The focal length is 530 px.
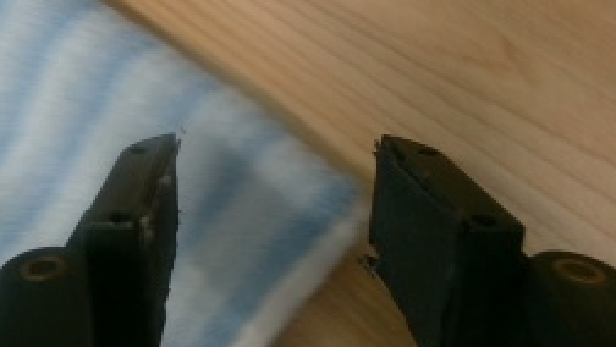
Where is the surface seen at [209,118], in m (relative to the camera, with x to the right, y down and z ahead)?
(-0.025, -0.014, 0.132)

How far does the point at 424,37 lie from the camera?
0.138 metres

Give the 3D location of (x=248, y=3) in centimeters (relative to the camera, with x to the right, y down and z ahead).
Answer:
(-1.6, -4.5, 14.0)

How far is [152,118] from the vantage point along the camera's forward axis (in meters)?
0.132

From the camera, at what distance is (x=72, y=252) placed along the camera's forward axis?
68 mm

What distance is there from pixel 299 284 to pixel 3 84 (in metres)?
0.094

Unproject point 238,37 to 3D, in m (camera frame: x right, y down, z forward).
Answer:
(-0.019, -0.036, 0.138)

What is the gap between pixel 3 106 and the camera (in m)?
0.132

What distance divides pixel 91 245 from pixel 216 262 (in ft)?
0.169

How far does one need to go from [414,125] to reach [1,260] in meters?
0.111

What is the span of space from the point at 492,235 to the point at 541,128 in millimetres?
70

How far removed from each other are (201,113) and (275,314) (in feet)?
0.171

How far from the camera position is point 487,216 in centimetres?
7.7

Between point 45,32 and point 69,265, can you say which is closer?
point 69,265

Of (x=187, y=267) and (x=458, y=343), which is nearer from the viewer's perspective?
(x=458, y=343)

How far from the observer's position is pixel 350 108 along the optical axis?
13.5cm

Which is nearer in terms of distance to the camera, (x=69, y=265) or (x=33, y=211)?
(x=69, y=265)

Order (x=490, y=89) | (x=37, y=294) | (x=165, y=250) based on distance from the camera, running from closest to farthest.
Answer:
(x=37, y=294) → (x=165, y=250) → (x=490, y=89)

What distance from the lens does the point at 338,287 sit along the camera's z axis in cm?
12.9

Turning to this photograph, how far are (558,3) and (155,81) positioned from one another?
102mm

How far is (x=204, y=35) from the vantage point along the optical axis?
138 mm

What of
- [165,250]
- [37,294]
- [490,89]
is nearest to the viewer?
[37,294]

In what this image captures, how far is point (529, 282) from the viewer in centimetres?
7.4
